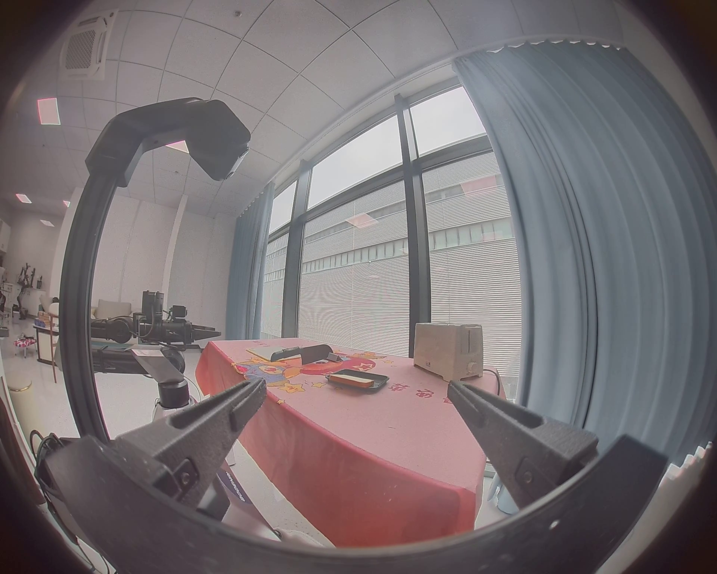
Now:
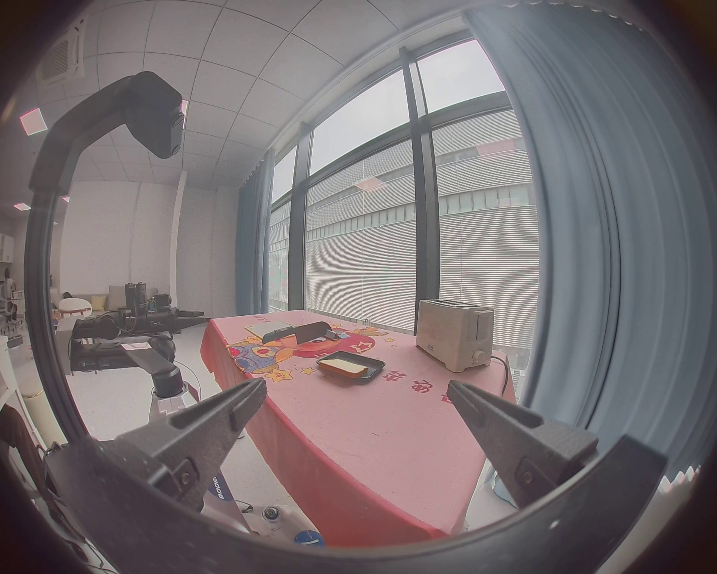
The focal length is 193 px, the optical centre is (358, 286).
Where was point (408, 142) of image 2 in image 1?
[400, 183]
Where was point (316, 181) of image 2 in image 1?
[313, 216]
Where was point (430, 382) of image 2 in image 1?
[431, 390]
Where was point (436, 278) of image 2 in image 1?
[427, 308]
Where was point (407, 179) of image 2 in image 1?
[396, 216]
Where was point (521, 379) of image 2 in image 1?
[513, 395]
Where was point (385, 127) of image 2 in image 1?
[380, 169]
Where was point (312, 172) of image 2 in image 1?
[309, 207]
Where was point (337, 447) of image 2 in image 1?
[359, 438]
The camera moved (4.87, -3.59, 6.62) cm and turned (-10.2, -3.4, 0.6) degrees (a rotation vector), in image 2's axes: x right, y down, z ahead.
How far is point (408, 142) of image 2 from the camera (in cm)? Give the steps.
Same point in image 1: (400, 183)
Lens distortion: too large to triangulate
Estimated depth ≈ 101.2 cm
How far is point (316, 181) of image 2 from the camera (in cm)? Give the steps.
Same point in image 1: (313, 216)
Lens distortion: too large to triangulate
Estimated depth ≈ 175.5 cm
